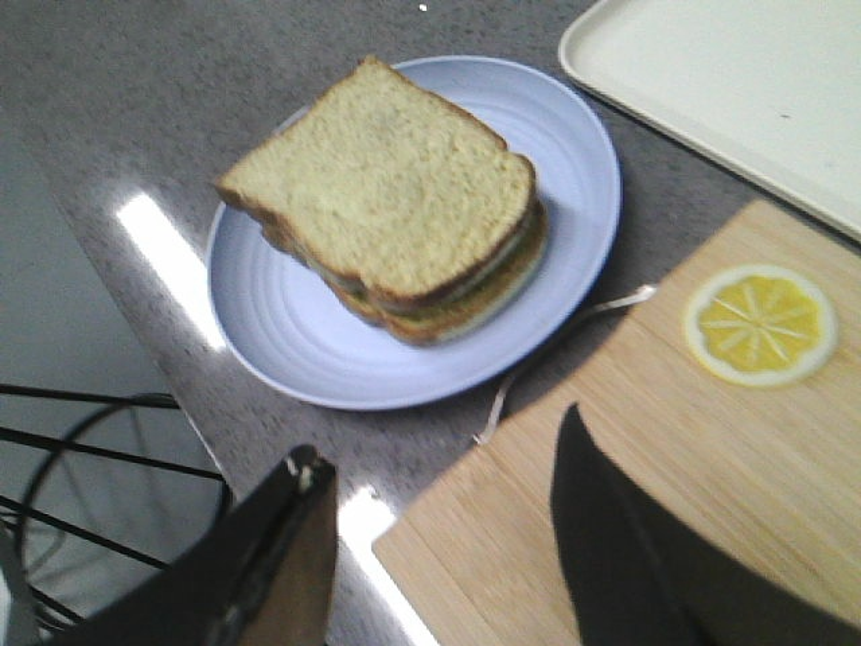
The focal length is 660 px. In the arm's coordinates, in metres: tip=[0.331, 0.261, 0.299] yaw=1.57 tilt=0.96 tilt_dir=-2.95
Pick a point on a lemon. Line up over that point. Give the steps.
Lemon: at (760, 326)
Going straight down, the gripper lands at: (563, 622)
Gap right in the picture ~ 0.096 m
Gap up in the picture ~ 0.107 m
Picture right, in the arm's axes = (cos(yaw), sin(yaw)) = (cos(1.57), sin(1.57)) = (0.001, 1.000)
Picture up, in the arm's axes = (-sin(yaw), cos(yaw)) = (-1.000, 0.001)
Move = gap right * picture right + gap up * picture up = 0.096 * (0.001, 1.000) + 0.107 * (-1.000, 0.001) = (-0.107, 0.096) m
New position = tip + move = (0.331, 0.261) + (-0.107, 0.096) = (0.224, 0.357) m
Distance to move = sqrt((-0.107)**2 + 0.096**2) = 0.144 m
Lined up already (within 0.02 m)? 0.144 >= 0.02, so no
